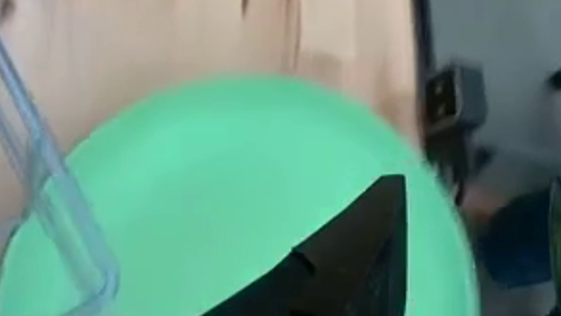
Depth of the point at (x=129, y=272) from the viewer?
357 mm, roughly.

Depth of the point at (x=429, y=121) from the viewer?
446 mm, roughly.

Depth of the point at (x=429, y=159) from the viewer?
457 mm, roughly.

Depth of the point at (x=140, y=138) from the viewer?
365 mm, roughly.

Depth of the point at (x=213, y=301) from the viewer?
370 mm, roughly.

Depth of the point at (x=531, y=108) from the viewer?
1372 mm, roughly.

